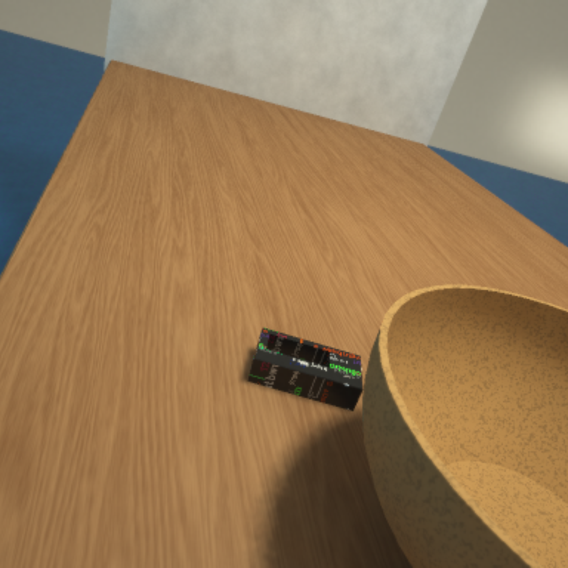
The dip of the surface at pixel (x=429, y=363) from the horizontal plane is 62°.
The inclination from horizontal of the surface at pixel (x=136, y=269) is 0°.
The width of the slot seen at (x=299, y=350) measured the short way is 0.017 m.
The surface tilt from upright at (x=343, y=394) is 0°.
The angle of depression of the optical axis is 27°.
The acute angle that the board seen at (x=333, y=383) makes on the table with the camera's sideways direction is 5°.
